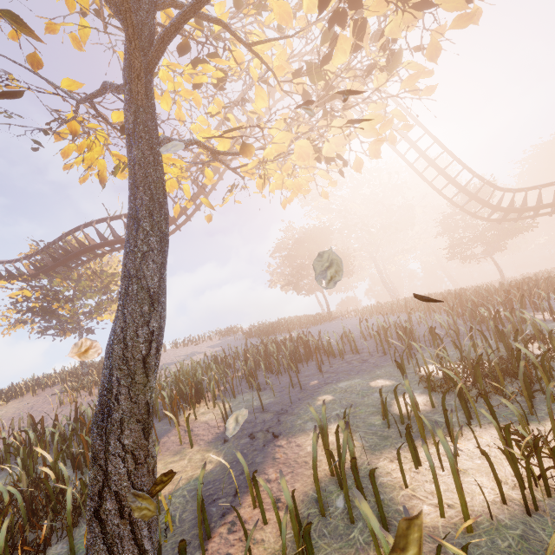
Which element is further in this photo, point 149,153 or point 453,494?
point 453,494

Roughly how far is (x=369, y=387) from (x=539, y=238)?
9372 centimetres

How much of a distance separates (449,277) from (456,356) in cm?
5615

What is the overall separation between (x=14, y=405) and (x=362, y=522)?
24.8m

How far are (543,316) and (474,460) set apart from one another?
27.4 ft

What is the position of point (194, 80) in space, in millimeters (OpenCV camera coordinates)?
(-1863, -4438, 6242)

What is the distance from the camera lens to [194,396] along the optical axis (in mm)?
9922

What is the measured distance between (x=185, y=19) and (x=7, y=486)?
25.6 feet

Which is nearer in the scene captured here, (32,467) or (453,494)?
(453,494)

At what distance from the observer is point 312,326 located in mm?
29344

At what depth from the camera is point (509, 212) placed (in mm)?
18188

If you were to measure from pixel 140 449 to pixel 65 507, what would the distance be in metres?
4.30

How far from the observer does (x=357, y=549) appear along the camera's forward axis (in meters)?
2.94

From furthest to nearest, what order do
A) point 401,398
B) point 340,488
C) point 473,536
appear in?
point 401,398
point 340,488
point 473,536

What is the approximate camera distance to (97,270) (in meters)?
23.0

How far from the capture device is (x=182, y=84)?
7.86m

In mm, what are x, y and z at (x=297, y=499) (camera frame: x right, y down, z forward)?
(276, 3138, 3930)

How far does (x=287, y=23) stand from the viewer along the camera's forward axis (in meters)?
4.71

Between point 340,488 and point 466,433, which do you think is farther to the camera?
point 466,433

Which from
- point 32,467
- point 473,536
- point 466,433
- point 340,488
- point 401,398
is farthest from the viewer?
point 32,467

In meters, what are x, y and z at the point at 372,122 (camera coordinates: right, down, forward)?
(2.04, -3.33, 5.96)

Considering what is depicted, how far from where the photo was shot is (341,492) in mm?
3848

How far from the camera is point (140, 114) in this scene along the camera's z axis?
2.97 meters
